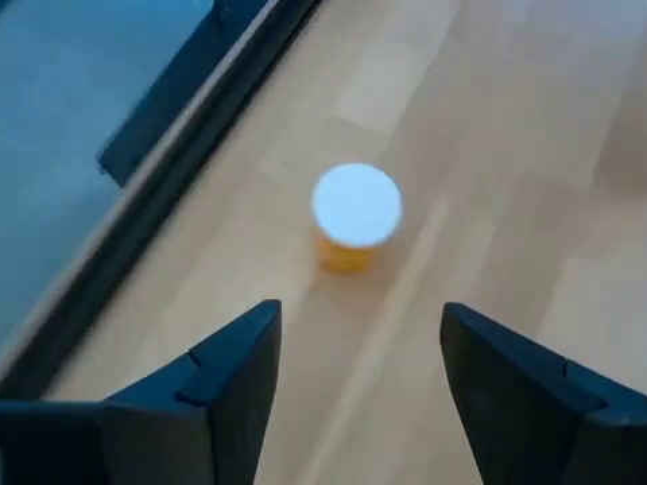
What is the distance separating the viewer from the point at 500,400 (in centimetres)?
7.6

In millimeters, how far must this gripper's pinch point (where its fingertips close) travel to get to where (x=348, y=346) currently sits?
156

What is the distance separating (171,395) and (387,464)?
213 mm

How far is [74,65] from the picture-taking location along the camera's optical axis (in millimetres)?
1377

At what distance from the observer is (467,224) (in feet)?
0.949

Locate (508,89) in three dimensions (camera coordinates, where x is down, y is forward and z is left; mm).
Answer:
(-115, 327, -139)

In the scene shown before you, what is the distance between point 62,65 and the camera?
4.511ft

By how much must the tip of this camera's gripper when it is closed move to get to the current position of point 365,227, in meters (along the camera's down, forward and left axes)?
(-0.028, 0.106, -0.011)

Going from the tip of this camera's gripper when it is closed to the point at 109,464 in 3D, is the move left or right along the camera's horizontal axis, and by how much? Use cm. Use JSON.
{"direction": "left", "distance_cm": 2.8}

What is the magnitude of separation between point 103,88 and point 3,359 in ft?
4.395

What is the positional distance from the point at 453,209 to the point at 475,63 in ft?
0.411

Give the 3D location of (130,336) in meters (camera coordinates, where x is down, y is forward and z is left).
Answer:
(0.055, 0.255, 0.114)

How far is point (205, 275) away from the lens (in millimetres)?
269

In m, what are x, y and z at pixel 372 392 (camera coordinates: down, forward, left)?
(0.087, 0.252, -0.029)

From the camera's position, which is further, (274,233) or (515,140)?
(515,140)

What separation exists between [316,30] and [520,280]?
23.8cm

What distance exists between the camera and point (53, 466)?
0.118 ft

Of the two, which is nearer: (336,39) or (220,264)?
(220,264)

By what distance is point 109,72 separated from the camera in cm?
137.2

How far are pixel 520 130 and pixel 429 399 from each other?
202 millimetres

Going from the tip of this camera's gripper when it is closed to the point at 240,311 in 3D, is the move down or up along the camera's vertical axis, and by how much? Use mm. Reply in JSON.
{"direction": "down", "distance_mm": 22}

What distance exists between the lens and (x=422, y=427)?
247 millimetres

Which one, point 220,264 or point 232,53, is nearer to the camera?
point 220,264

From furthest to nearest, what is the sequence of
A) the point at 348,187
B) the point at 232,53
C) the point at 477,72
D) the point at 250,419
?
the point at 477,72 → the point at 232,53 → the point at 348,187 → the point at 250,419

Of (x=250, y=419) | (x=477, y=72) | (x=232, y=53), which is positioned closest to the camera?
(x=250, y=419)

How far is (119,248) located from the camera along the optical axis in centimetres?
26.1

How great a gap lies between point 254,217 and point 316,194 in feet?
0.255
